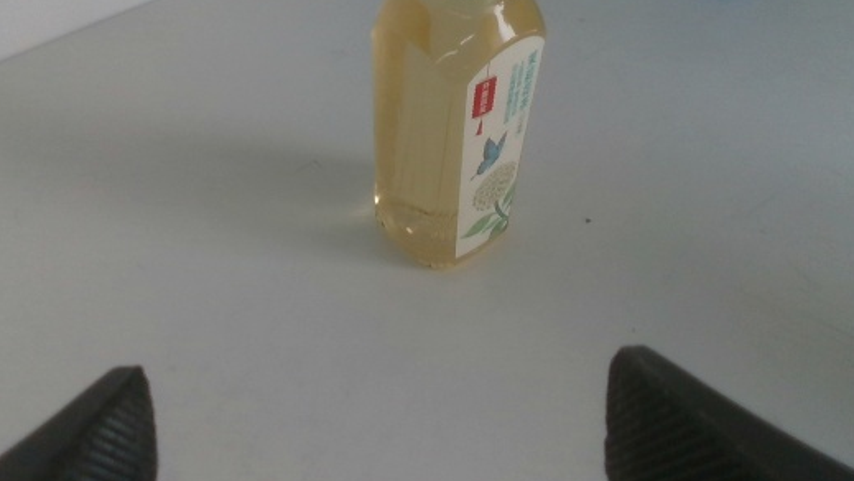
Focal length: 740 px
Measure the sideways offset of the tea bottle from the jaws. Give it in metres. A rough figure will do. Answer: Approximately 0.04 meters right.
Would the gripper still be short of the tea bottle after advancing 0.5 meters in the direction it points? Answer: no
